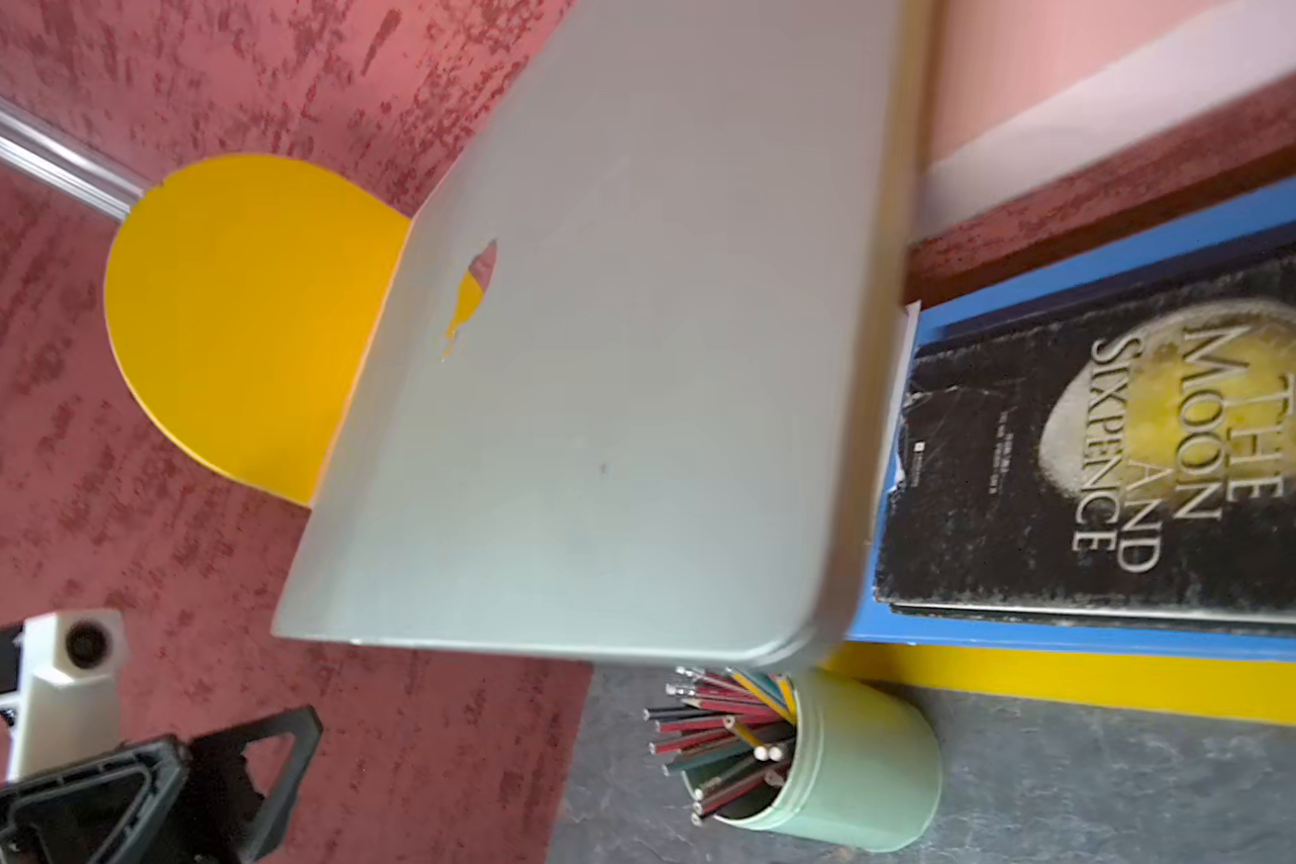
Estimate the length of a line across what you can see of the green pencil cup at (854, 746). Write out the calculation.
Real size ≈ 10.0 cm
Opposite edges: (815, 839), (878, 691)
Size in the image = √((878 − 815)² + (839 − 691)²) = 161 px
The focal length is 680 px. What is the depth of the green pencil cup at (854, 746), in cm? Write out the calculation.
Depth = focal length × real size / size in the image = 680 × 10.0 / 161 = 42.2 cm
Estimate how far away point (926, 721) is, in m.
0.50
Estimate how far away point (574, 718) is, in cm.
90.6
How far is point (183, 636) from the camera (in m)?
0.65
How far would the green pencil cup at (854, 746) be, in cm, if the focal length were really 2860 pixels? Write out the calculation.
Depth = focal length × real size / size in the image = 2860 × 10.0 / 161 = 177.6 cm
